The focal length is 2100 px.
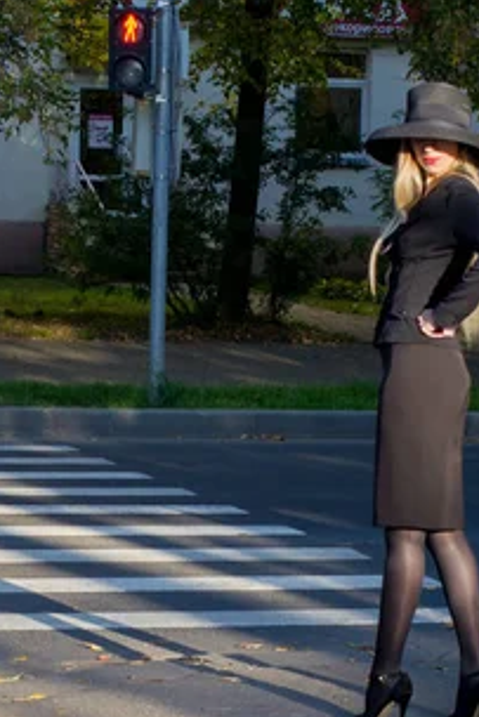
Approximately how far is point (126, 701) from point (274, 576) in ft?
9.52

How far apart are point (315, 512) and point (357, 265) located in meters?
22.7

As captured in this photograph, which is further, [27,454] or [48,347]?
[48,347]

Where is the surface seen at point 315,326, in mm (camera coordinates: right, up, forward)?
(942, 398, 26174)

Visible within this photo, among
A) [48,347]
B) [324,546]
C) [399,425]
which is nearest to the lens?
[399,425]

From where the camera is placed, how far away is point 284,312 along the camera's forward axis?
2599cm

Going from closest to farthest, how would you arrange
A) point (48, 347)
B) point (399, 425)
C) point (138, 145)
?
point (399, 425) < point (138, 145) < point (48, 347)

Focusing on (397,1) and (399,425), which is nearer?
(399,425)

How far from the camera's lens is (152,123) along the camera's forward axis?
17676mm

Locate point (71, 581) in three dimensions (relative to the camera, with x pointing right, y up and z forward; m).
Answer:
(-0.75, -0.99, 9.34)

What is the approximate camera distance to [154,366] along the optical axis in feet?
57.3

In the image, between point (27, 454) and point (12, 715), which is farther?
point (27, 454)

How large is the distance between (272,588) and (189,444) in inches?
261

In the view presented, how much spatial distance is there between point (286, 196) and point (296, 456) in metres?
10.9

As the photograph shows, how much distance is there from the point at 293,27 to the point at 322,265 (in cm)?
292

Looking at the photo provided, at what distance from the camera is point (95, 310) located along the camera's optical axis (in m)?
27.1

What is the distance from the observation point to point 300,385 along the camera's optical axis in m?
19.8

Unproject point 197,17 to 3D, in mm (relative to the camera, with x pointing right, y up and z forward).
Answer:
(-496, 3981, 24429)

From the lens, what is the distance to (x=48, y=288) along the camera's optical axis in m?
31.4

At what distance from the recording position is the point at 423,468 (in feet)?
20.4

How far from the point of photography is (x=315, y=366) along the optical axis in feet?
72.2

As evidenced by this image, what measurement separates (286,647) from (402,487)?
6.12ft

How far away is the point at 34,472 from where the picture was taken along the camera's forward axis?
13.6m
